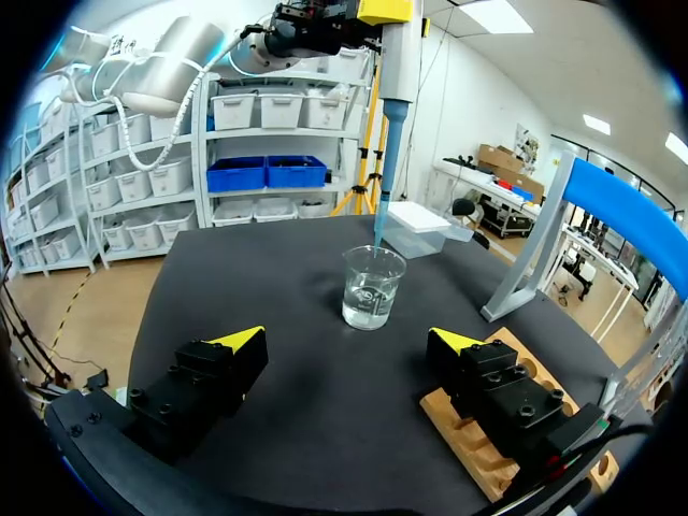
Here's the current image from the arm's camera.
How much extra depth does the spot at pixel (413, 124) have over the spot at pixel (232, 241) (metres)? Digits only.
1.75
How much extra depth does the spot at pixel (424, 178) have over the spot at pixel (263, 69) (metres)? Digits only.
2.37
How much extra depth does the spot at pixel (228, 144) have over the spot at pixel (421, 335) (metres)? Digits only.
1.39
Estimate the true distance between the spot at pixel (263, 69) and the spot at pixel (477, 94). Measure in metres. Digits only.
3.35
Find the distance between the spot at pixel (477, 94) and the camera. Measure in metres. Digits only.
2.20
